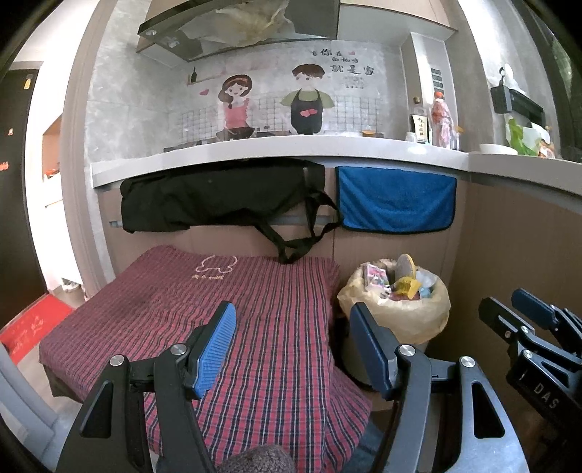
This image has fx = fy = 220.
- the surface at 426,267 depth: 60.1 centimetres
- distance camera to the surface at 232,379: 25.8 centimetres
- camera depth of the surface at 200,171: 59.1 centimetres
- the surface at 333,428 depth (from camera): 22.3 centimetres
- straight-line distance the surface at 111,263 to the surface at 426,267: 124.8 centimetres
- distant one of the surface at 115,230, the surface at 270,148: The surface at 115,230
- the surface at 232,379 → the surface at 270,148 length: 50.4 centimetres
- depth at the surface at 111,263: 76.9 centimetres
